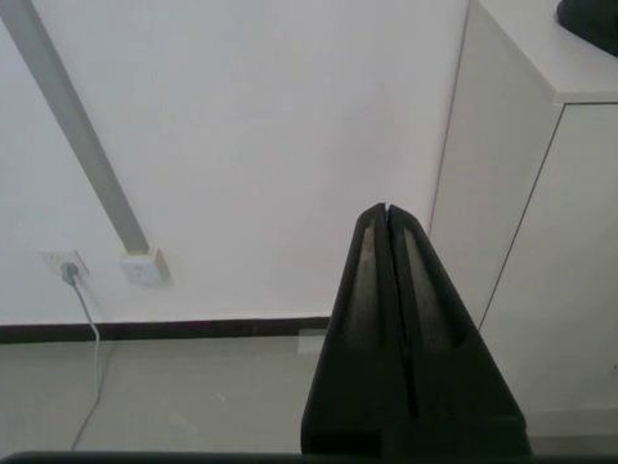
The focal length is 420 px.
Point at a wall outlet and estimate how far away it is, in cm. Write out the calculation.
Location: (143, 266)
Edge pixels: (126, 272), (165, 265)
Span in pixels = √((165 − 126)² + (272 − 265)²) = 40 px
Actual span ≈ 6.7 cm
Distance from the camera = focal length × actual span ÷ span in pixels = 420 × 6.7 ÷ 40 = 70.3 cm
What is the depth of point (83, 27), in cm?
48.9
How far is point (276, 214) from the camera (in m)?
0.69
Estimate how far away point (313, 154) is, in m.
0.61
